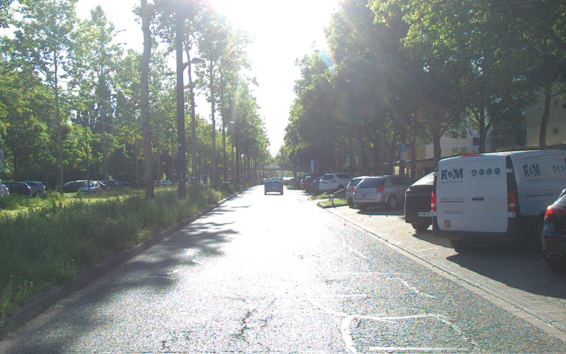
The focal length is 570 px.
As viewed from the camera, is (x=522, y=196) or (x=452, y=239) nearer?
(x=522, y=196)

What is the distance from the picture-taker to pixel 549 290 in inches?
298

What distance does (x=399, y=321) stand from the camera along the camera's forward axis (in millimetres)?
6392

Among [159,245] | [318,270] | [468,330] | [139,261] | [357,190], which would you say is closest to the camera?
[468,330]

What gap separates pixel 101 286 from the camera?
320 inches

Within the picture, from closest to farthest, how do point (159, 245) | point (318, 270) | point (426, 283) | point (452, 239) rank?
point (426, 283) < point (318, 270) < point (452, 239) < point (159, 245)

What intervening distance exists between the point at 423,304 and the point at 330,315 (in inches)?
48.5

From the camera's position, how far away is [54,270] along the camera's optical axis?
752 cm

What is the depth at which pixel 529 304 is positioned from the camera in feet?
22.7

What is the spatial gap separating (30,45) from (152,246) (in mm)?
32981

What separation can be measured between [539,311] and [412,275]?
2772 millimetres

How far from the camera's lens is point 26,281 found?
7.11m

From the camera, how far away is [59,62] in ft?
138

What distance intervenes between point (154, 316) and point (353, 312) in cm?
227

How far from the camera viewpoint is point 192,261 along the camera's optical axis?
10.5 metres

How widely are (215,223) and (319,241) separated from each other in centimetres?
601

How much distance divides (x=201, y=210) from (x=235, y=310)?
17546mm

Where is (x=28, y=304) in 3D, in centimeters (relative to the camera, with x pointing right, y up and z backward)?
(-279, -133, -626)

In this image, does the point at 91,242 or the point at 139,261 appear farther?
the point at 139,261

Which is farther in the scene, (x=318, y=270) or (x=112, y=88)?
(x=112, y=88)

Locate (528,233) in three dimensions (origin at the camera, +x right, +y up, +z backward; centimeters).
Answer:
(445, -98, -1046)

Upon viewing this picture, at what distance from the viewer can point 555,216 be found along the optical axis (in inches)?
327

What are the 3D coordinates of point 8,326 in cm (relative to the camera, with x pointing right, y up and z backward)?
(-263, -137, -547)
